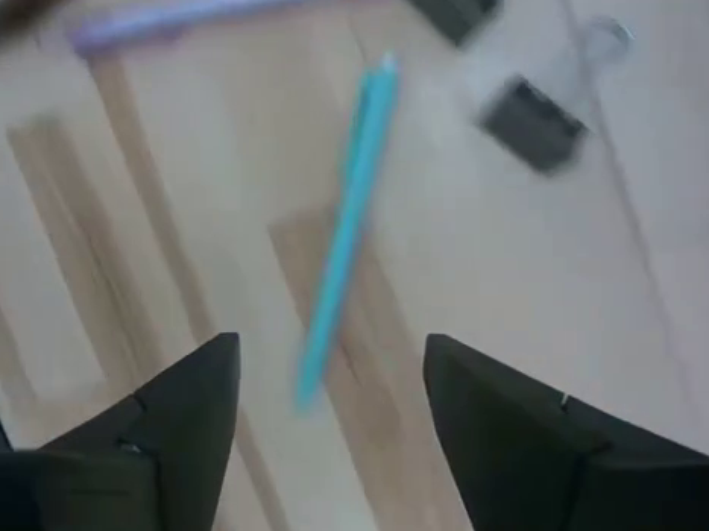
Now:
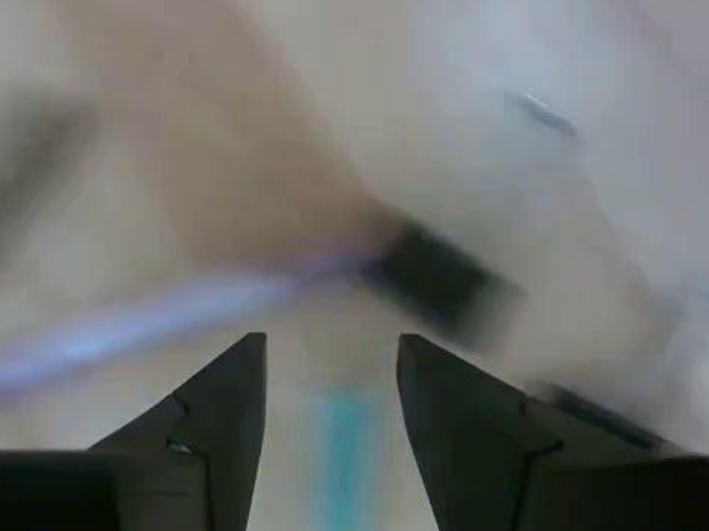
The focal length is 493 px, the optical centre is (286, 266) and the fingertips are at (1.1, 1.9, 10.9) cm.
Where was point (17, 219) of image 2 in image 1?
out of view
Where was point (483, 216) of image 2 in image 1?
out of view
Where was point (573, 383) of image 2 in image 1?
[530, 76]
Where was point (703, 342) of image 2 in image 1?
[598, 66]
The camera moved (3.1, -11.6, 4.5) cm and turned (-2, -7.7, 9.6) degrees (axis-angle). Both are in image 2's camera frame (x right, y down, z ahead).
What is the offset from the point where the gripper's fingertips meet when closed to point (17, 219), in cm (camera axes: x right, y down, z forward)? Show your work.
In image 1: out of view, so can't triangulate
Estimated depth: about 13.8 cm
Right of the camera = (x - centre x) * depth / focal length = (17 - 286) * 13.8 / 493 = -7.5 cm
Down from the camera = (y - centre y) * depth / focal length = (219 - 266) * 13.8 / 493 = -1.3 cm
From the fingertips = (right, down, depth) - fingertips = (-7.5, -1.3, 13.8) - (1.1, 1.9, 10.9) = (-8.6, -3.2, 2.9) cm
Between the fingers? no
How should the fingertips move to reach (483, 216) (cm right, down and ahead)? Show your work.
In image 1: out of view, so can't triangulate
Estimated depth: about 11.5 cm
Right of the camera = (x - centre x) * depth / focal length = (483 - 286) * 11.5 / 493 = 4.6 cm
Down from the camera = (y - centre y) * depth / focal length = (216 - 266) * 11.5 / 493 = -1.2 cm
From the fingertips = (right, down, depth) - fingertips = (4.6, -1.2, 11.5) - (1.1, 1.9, 10.9) = (3.5, -3.1, 0.6) cm
Between the fingers? no
